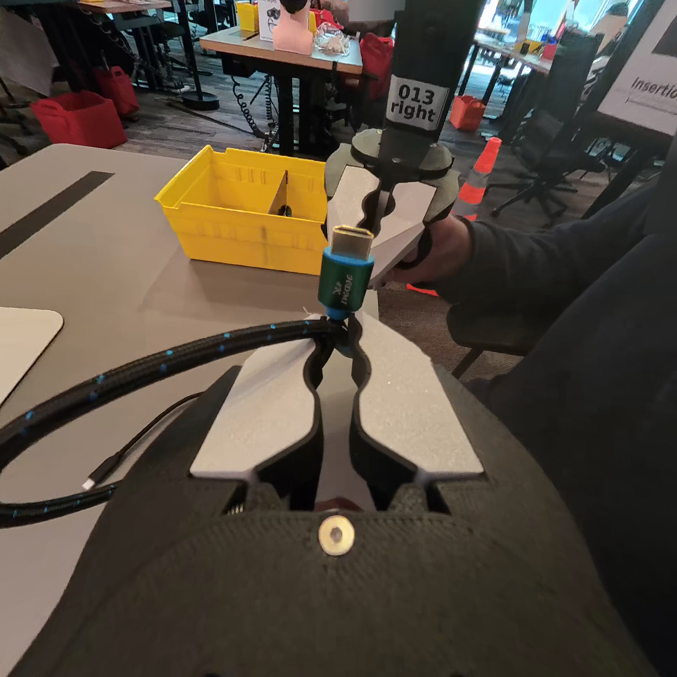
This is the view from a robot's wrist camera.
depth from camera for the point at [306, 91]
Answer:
221.8 cm.
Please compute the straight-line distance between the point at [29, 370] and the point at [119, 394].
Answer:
39.5 cm.
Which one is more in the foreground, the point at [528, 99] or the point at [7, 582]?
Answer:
The point at [7, 582].
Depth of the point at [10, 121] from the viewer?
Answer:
215.7 cm.
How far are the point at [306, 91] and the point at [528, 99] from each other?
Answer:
254.8 cm.
